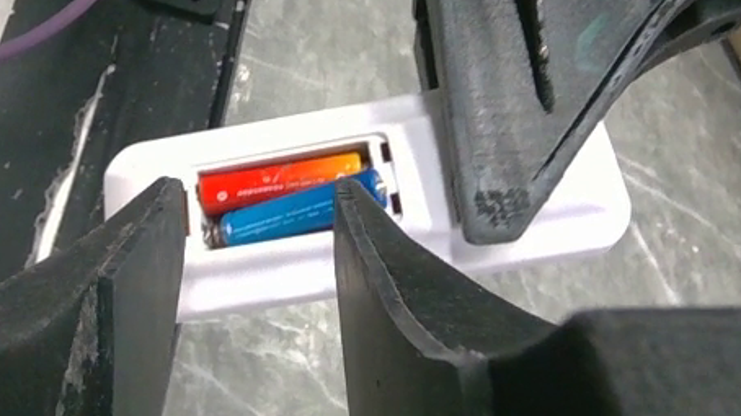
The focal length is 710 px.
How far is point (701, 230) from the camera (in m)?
0.470
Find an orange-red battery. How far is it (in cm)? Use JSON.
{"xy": [232, 190], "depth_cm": 18.1}
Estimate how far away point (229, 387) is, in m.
0.346
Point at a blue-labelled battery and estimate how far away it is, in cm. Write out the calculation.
Location: (296, 214)
Endpoints: (209, 242), (383, 187)
Size in the image = sqrt((383 - 209)**2 + (242 - 187)**2) = 182 px
Physical size ~ 4.6 cm
Depth = focal length * physical size / size in the image = 710 * 4.6 / 182 = 17.9 cm
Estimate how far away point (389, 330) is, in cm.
7.3
